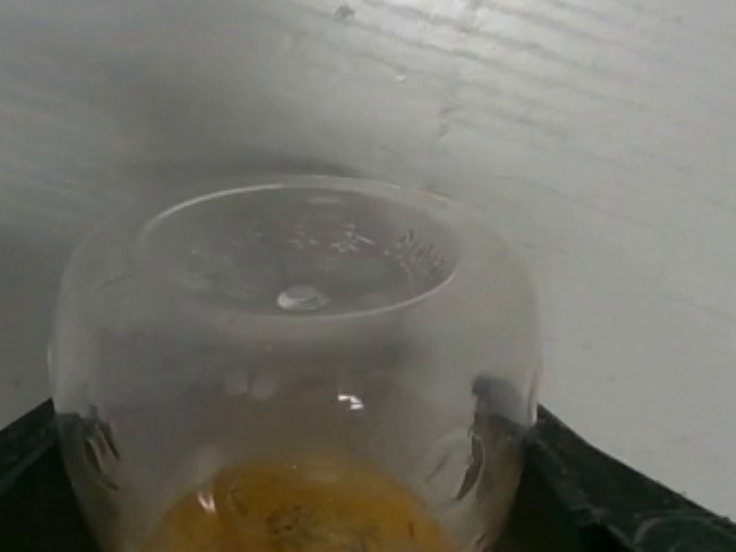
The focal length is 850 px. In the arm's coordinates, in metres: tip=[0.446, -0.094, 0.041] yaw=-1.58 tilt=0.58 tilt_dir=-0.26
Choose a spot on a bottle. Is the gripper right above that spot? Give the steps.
Bottle: pixel (297, 358)
Spot straight below the gripper: (301, 395)
Gap right in the image ≈ 0.000 m
Gap up in the image ≈ 0.004 m
Image right, in the arm's axes = (cos(yaw), sin(yaw)) = (cos(-1.58), sin(-1.58)) = (-0.009, -1.000)
Image up, in the arm's axes = (-sin(yaw), cos(yaw)) = (1.000, -0.009)
Move = gap right · image right + gap up · image up = 0.000 · (-0.009, -1.000) + 0.004 · (1.000, -0.009) = (0.004, 0.000) m
Target = tip + move = (0.446, -0.094) + (0.004, 0.000) = (0.450, -0.094) m
Distance to move = √(0.004² + 0.000²) = 0.004 m
Lined up (within 0.02 m)? 0.004 < 0.02, so yes
